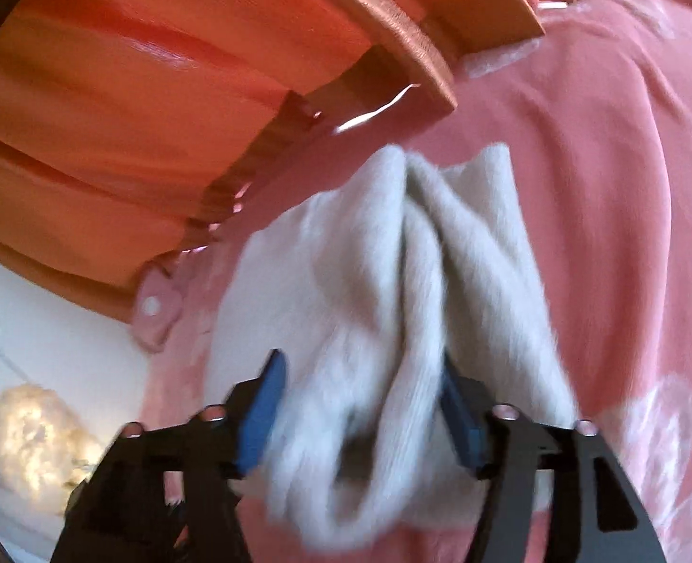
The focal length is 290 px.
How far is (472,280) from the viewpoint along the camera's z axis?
109mm

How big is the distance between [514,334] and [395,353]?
4.8cm

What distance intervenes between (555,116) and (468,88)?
107 mm

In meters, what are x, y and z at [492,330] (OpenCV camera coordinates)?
(0.055, 0.018, 0.100)

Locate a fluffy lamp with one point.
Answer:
(37, 443)

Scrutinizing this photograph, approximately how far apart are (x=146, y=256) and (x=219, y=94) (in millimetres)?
402

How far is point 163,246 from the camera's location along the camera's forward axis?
54.4cm

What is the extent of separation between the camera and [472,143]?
199mm

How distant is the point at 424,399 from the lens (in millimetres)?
95

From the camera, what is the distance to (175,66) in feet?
0.862

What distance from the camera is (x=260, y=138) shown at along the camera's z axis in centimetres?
42.1

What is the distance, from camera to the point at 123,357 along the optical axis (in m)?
0.660

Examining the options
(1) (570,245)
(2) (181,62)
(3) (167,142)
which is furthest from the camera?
(3) (167,142)

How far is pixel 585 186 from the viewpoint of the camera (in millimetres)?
123

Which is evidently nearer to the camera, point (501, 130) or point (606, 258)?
point (606, 258)

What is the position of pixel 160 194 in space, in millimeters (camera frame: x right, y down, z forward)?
(-346, -161, 451)

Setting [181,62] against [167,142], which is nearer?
[181,62]

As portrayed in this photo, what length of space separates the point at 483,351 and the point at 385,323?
41 millimetres
